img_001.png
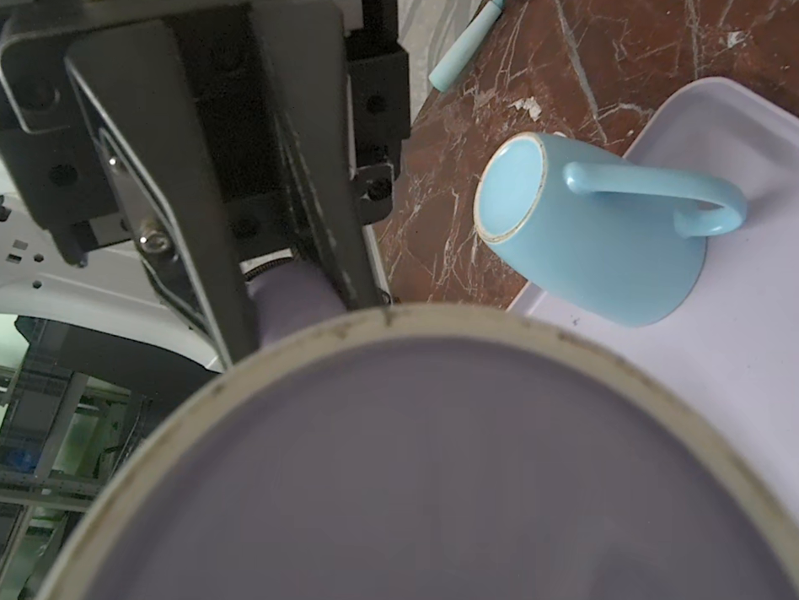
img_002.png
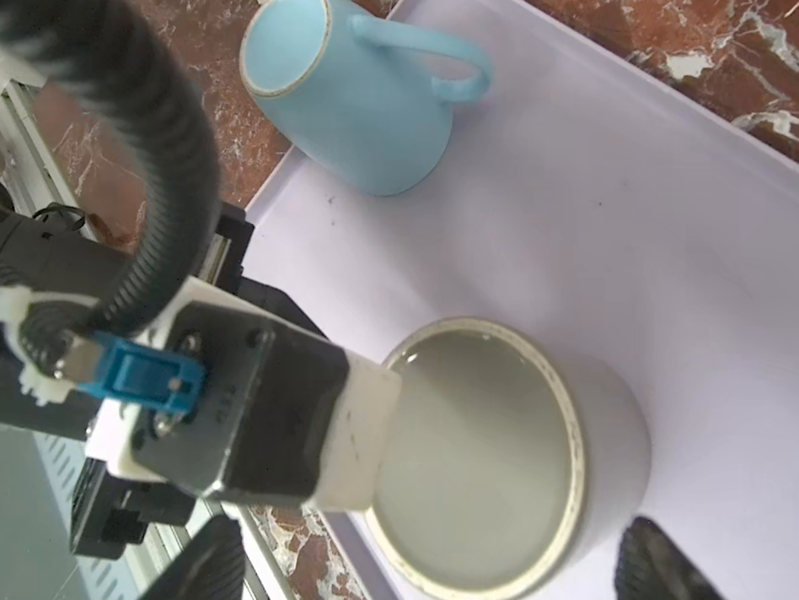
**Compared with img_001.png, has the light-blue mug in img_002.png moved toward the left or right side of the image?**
left

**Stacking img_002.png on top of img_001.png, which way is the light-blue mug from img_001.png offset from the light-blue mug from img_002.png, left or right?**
right

